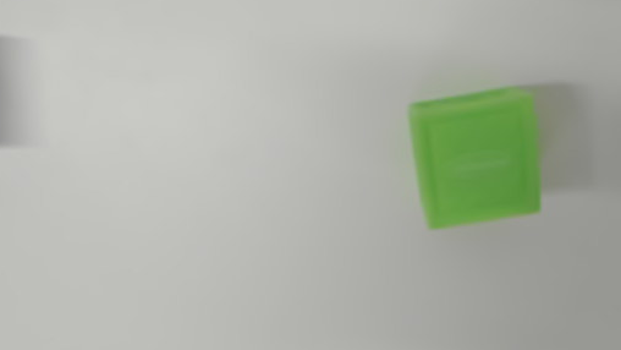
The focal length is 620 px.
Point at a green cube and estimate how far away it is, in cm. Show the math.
Pixel: (473, 140)
Edge pixels: (417, 166), (537, 148)
Apparent span = sqrt((537 - 417)**2 + (166 - 148)**2) = 121 px
Physical span ~ 5.5 cm
Depth = focal length * physical span / apparent span = 620 * 5.5 / 121 = 28.2 cm
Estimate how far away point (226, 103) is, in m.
0.322
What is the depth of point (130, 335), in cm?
36.0
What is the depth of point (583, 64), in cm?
31.8
